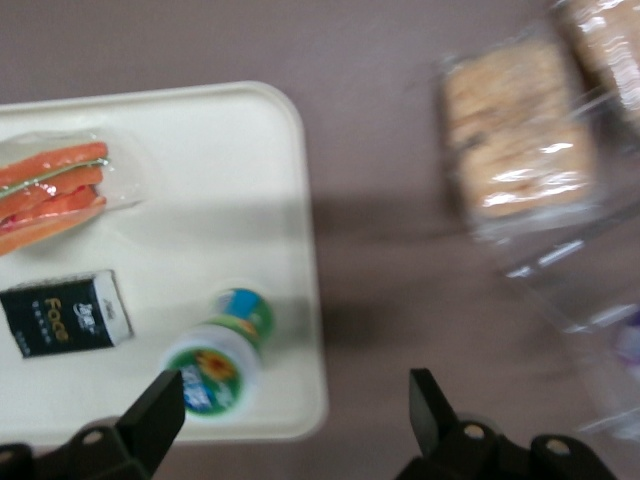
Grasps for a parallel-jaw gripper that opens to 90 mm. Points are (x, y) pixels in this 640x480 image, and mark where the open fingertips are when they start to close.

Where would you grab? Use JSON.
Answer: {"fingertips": [[435, 148], [588, 123]]}

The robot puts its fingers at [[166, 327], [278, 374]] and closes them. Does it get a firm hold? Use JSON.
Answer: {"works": true}

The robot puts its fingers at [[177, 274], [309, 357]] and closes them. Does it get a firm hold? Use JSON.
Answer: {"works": false, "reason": "slips"}

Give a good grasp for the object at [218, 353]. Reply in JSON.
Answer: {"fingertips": [[166, 322], [277, 380]]}

